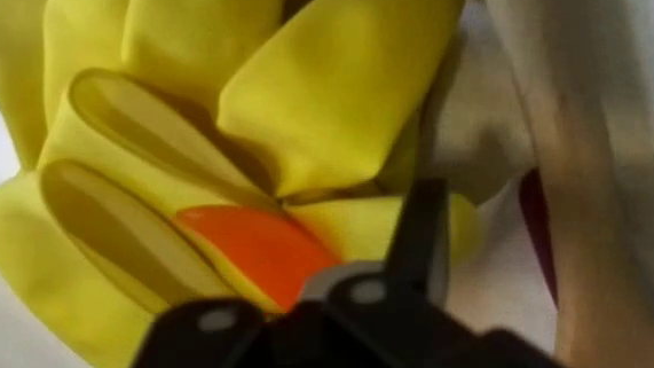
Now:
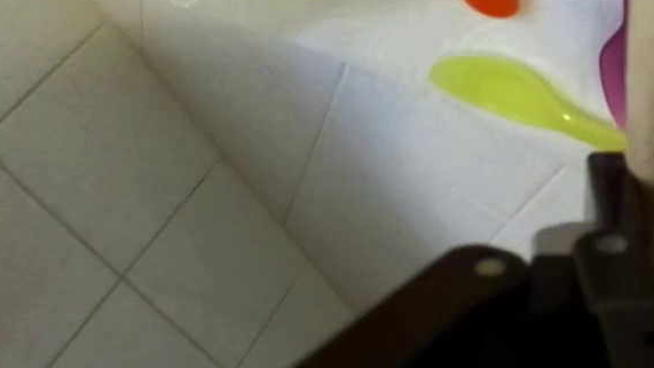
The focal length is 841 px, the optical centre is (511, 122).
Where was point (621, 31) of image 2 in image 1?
out of view
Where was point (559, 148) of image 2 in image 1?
out of view
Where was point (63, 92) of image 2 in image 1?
out of view
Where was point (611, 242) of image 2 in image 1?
on the gripper
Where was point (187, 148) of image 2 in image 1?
out of view
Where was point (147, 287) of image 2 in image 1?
out of view
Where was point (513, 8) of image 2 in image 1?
out of view
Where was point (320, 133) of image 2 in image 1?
out of view
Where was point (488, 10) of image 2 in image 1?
out of view
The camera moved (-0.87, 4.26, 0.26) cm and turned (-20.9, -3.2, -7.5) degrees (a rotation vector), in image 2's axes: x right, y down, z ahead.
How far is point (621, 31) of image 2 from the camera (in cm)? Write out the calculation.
Same point in image 1: out of view, so can't triangulate
Depth by eye ~ 30.0 cm
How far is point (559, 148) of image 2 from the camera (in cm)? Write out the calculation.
Same point in image 1: out of view, so can't triangulate
Depth by eye ~ 37.0 cm
